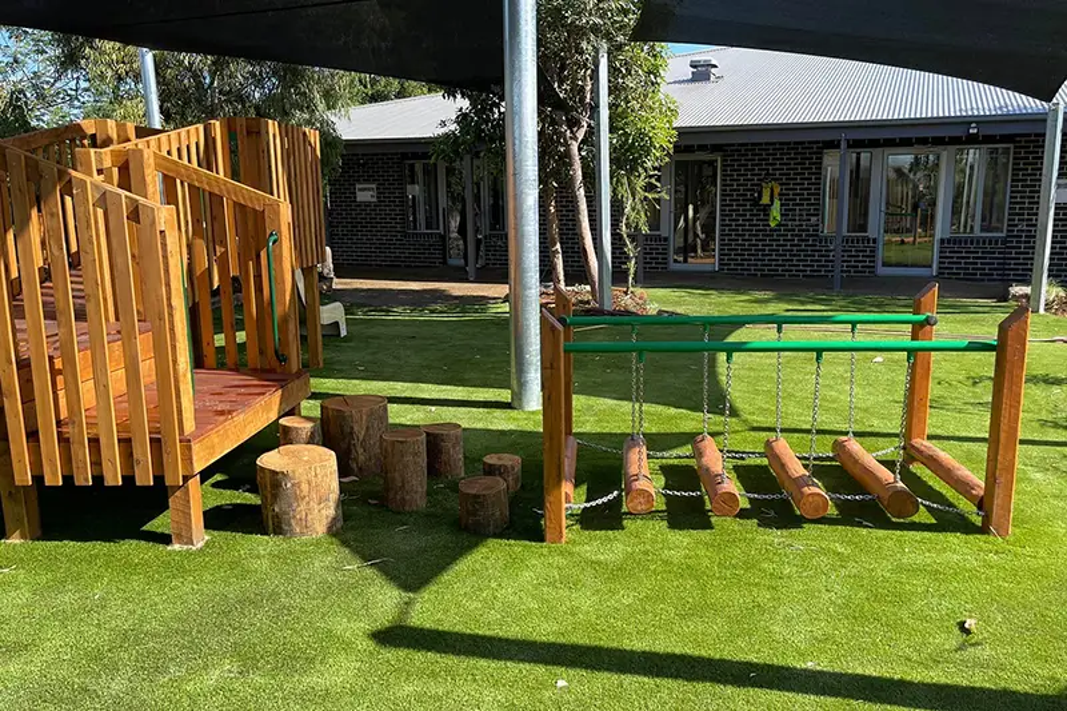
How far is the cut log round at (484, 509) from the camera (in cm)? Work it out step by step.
Edges: (484, 475), (484, 535)
Physical size: about 29.4 cm
Size in pixels = 535 - 475 = 60 px
Focal length: about 860 px
Depth = focal length * physical size / size in pixels = 860 * 29.4 / 60 = 421.4 cm
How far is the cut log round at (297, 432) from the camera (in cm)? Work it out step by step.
Edges: (278, 430), (320, 430)
Physical size: about 24.7 cm
Size in pixels = 320 - 278 = 42 px
Depth = focal length * physical size / size in pixels = 860 * 24.7 / 42 = 505.8 cm
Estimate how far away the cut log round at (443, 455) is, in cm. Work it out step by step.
Edges: (443, 422), (443, 479)
Physical size: about 33.7 cm
Size in pixels = 479 - 422 = 57 px
Depth = focal length * physical size / size in pixels = 860 * 33.7 / 57 = 508.5 cm
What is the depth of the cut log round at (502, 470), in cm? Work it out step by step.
Edges: (510, 453), (510, 494)
Physical size: about 22.3 cm
Size in pixels = 494 - 453 = 41 px
Depth = focal length * physical size / size in pixels = 860 * 22.3 / 41 = 467.8 cm
